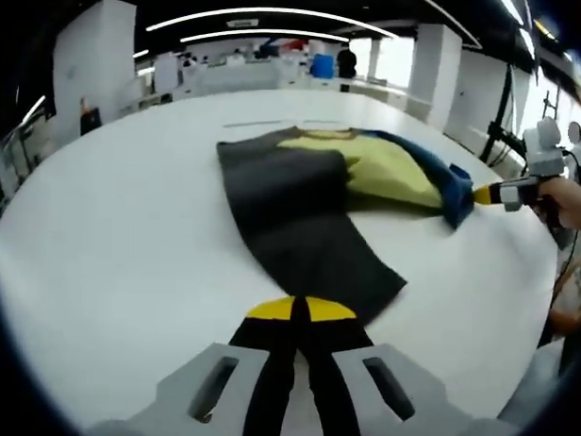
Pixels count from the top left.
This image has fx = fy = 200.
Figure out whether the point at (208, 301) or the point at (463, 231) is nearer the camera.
point at (208, 301)
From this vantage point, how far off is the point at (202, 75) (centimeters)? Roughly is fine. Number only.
85
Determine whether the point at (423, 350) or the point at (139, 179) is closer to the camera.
point at (423, 350)
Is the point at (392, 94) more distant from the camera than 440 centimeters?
No.
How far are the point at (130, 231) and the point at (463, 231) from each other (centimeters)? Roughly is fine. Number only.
39
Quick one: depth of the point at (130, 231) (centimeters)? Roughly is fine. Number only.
17
